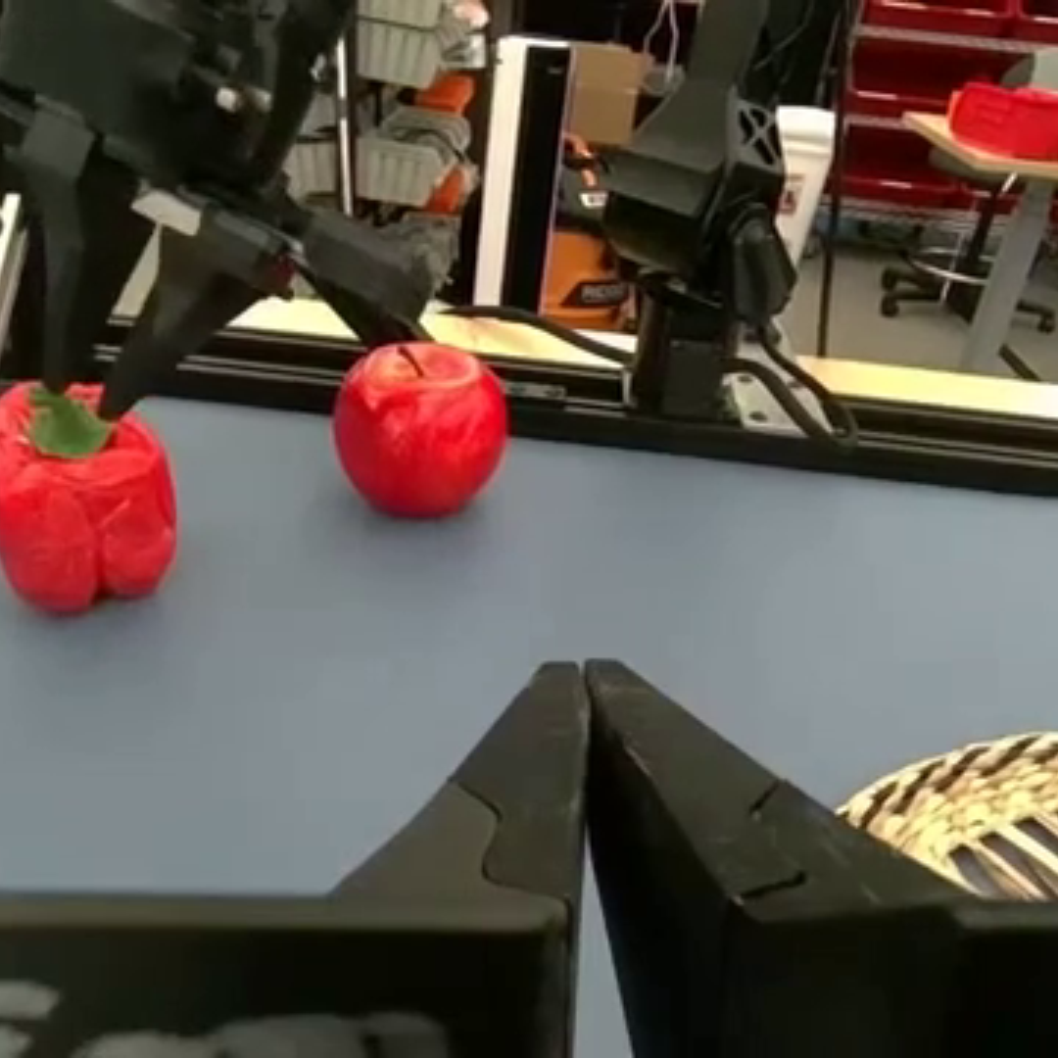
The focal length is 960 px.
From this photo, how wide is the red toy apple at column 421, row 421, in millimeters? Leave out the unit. 78
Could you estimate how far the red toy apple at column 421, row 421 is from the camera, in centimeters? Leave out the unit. 41.3
